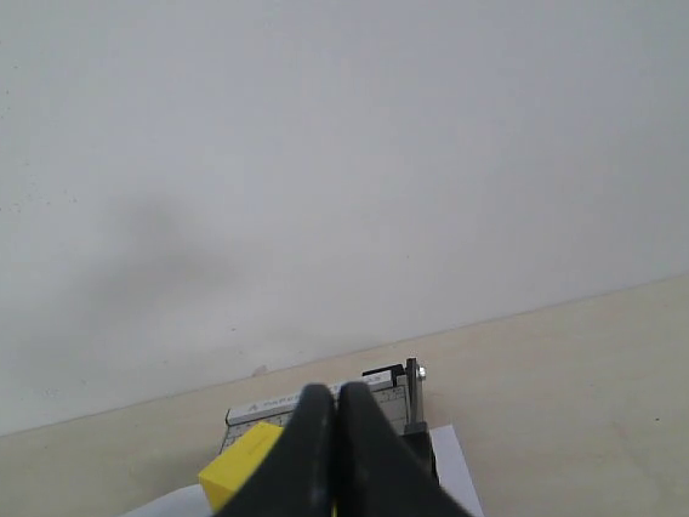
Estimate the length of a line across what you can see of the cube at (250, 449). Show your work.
Physical size ≈ 6.4 cm
Edge pixels: (206, 493), (275, 425)
Apparent size = √((275 − 206)² + (493 − 425)²) = 97 px
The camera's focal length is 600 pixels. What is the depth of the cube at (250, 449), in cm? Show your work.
Depth = focal length × physical size ÷ apparent size = 600 × 6.4 ÷ 97 = 39.6 cm
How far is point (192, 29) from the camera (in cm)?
58.3
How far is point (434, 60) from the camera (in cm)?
57.8
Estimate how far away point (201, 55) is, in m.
0.592
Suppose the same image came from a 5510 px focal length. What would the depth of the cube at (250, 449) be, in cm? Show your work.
Depth = focal length × physical size ÷ apparent size = 5510 × 6.4 ÷ 97 = 363.5 cm
